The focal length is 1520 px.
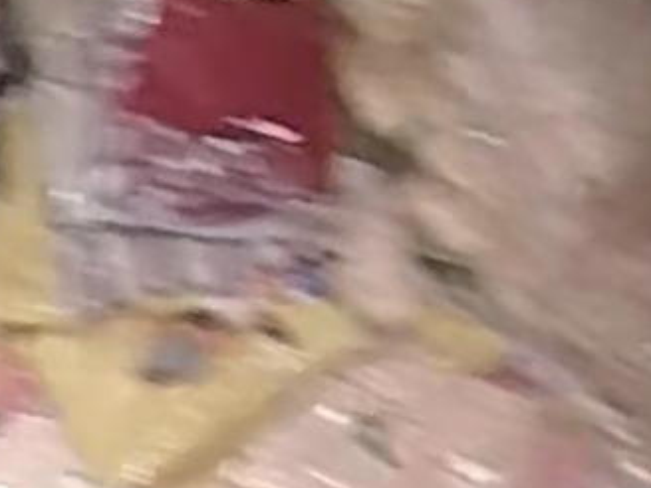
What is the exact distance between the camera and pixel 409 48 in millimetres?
1653

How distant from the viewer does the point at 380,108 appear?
5.297 ft

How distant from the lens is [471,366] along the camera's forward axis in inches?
58.24

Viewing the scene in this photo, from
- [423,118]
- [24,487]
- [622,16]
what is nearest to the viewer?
[622,16]

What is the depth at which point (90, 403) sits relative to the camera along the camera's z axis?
4.843 feet

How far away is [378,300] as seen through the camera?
1.50m

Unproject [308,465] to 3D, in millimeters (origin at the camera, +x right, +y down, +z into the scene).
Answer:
(-15, 202, 1389)

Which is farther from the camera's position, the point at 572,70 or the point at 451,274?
the point at 451,274

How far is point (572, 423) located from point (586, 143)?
0.906 feet

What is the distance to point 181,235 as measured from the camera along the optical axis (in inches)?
59.44

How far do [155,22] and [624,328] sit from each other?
0.61 metres

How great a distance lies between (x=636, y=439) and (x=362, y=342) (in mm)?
266

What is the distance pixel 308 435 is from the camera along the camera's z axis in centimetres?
140.3

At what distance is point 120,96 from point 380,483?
51.4 centimetres

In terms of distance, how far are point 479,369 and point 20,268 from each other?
1.537ft

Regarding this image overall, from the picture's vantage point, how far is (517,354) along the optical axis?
150.2 cm

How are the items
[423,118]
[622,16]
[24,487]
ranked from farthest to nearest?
[423,118] > [24,487] > [622,16]

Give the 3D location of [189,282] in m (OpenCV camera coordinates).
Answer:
(-0.135, 0.038, 1.501)

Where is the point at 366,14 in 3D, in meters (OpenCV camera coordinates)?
(0.044, -0.251, 1.676)

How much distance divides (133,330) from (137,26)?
1.201 ft

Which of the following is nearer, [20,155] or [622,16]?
[622,16]

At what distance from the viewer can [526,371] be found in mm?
1487
